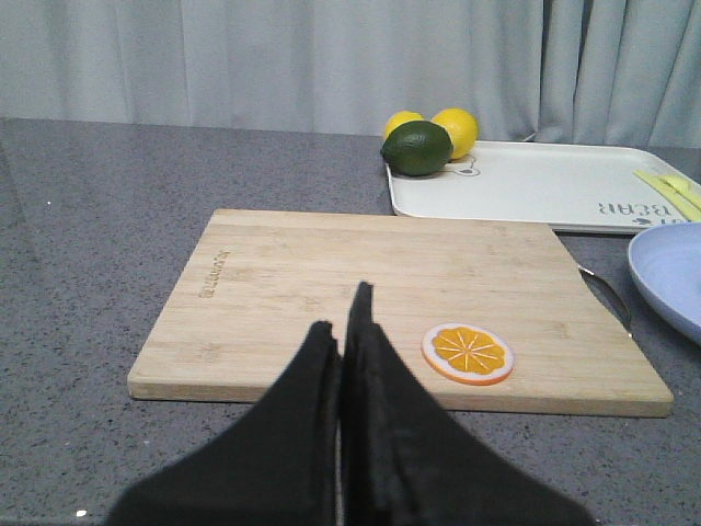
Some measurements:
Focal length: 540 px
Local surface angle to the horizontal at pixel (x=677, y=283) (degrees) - 8°
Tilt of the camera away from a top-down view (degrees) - 60°
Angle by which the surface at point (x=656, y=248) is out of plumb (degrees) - 47°
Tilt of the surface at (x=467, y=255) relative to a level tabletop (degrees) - 1°
